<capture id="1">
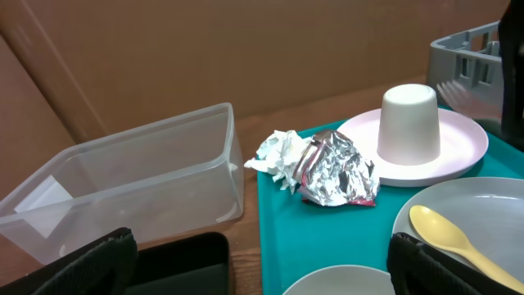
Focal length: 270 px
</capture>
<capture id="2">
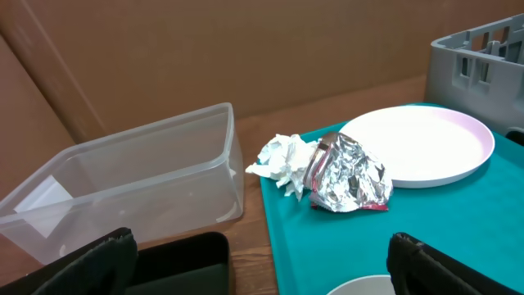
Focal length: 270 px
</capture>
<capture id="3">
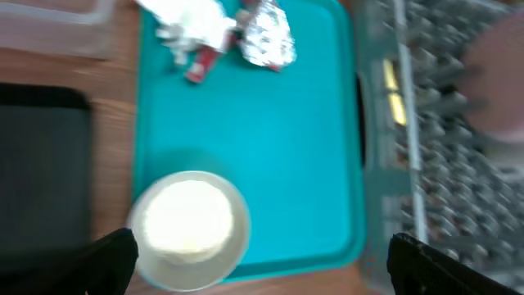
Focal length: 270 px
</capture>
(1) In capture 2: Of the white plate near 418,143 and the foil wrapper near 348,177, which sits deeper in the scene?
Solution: white plate
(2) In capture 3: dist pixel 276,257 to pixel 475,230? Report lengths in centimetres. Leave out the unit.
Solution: 36.7
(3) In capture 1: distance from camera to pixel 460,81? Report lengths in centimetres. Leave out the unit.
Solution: 38.0
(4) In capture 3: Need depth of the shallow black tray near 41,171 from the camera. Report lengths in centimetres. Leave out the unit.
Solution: 27.7
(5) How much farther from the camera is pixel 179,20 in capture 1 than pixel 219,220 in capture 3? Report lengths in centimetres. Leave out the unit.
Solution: 23.1
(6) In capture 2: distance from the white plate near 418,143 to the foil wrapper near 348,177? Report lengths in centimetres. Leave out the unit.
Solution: 14.2
